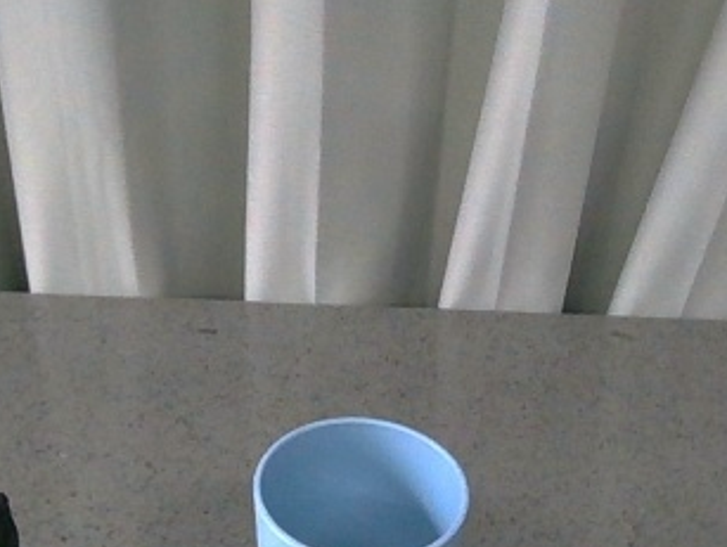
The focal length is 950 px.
Q1. For this image, determine the depth of the surface at 657,349. Report lengths in inches. No need to be exact. Return JSON.
A1. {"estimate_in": 25}

Q2. Give the 3D distance separating the surface at 687,117 and the surface at 415,8. Report lengths in inches. No need to be exact. Return JSON.
A2. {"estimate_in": 7}

Q3. The surface at 403,391 to the surface at 569,266, how far, in inches? No need to be exact. Return JSON.
A3. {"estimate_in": 7}

